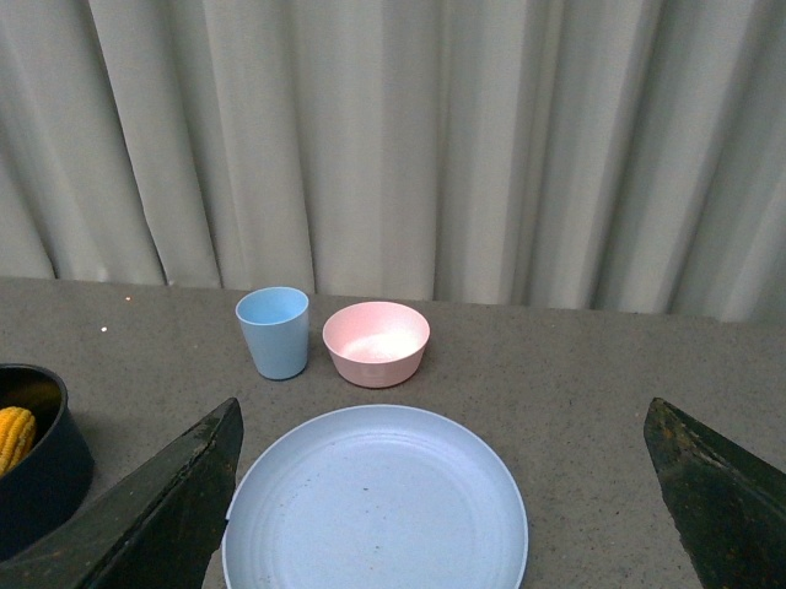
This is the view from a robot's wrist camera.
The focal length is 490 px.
Along its longest axis, the cup at (279,328) measures 0.11 m.
